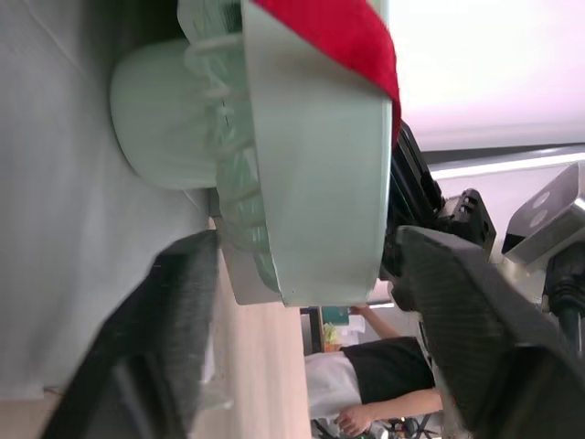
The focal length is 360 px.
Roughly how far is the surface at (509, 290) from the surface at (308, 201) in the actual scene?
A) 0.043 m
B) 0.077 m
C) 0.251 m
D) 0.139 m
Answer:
A
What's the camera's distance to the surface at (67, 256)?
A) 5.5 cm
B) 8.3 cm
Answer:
B
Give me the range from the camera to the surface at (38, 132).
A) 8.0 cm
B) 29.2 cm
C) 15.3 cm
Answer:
A
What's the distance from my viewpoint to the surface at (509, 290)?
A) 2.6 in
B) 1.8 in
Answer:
A
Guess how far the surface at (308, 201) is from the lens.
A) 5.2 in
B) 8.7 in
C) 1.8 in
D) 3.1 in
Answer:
D
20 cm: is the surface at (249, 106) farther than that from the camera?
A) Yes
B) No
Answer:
B
